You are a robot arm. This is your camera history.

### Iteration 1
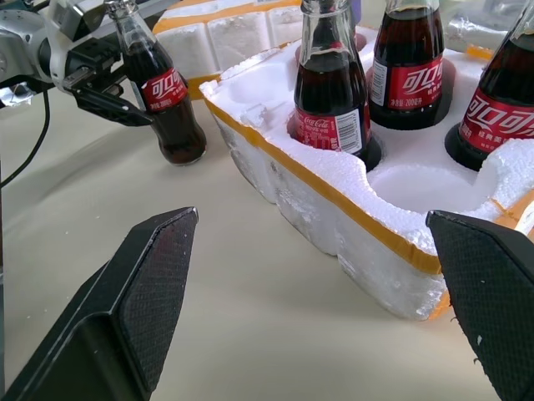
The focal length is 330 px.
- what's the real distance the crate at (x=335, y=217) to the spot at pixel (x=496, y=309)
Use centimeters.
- Straight line: 13.7 cm.
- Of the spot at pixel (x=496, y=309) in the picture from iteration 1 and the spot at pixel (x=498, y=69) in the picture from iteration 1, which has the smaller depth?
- That's the spot at pixel (x=496, y=309) in the picture from iteration 1.

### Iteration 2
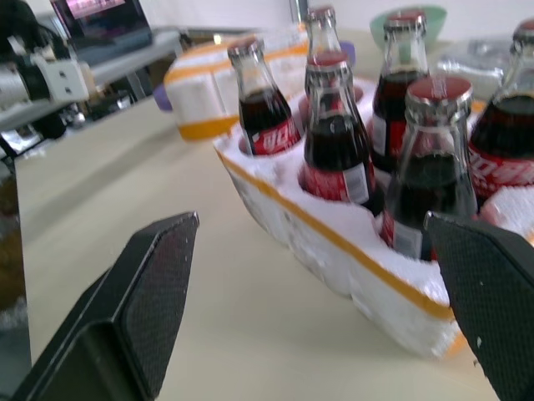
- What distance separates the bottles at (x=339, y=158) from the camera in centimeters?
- 21.6 cm from the camera.
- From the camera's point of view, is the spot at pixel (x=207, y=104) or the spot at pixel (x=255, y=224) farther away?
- Farther: the spot at pixel (x=207, y=104)
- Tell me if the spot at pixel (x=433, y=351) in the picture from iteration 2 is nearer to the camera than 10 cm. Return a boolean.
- False
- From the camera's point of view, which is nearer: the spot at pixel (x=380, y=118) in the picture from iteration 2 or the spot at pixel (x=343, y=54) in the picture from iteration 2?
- The spot at pixel (x=343, y=54) in the picture from iteration 2.
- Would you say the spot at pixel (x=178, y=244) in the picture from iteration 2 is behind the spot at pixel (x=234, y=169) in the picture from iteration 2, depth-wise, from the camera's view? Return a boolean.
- False
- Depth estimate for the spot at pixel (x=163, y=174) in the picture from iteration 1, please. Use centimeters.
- Around 38.0 cm.
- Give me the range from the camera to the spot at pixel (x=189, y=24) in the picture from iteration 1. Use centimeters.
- The depth is 43.0 cm.
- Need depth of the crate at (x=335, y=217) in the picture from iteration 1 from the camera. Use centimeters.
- Maybe 20.6 cm.
